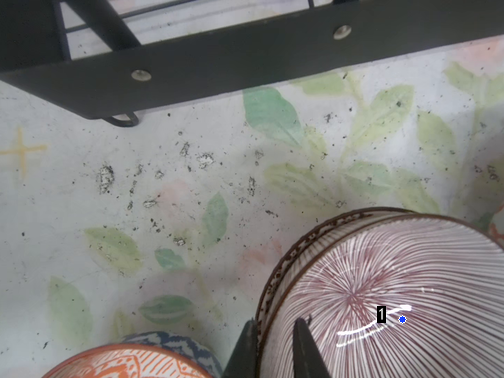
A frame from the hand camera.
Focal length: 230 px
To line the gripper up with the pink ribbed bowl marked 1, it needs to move 6.7 cm right.
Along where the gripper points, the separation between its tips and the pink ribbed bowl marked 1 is 2.1 cm.
